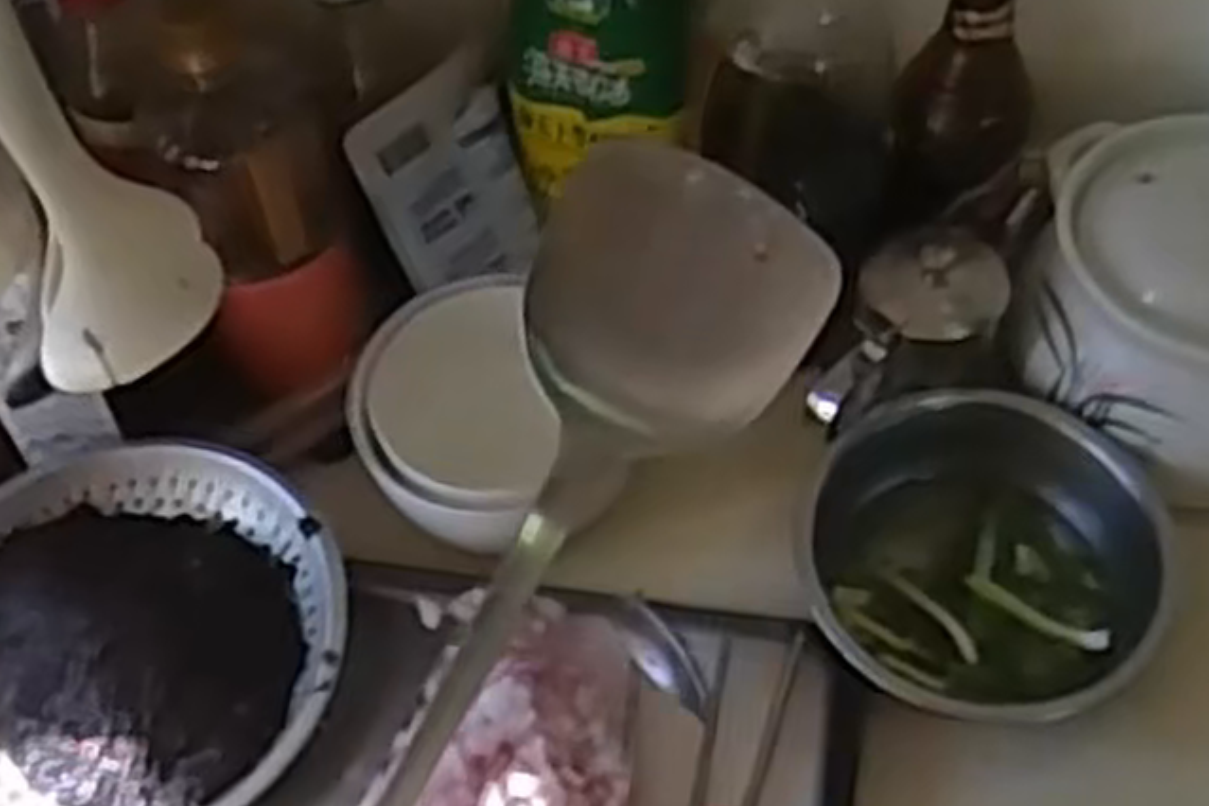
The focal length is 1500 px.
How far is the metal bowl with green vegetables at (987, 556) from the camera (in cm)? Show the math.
Edge pixels: (799, 560), (1175, 560)
Actual size ≈ 16.8 cm
Size in the image = 1175 - 799 = 376 px
Distance from the camera = focal length · actual size / size in the image = 1500 · 16.8 / 376 = 67.0 cm
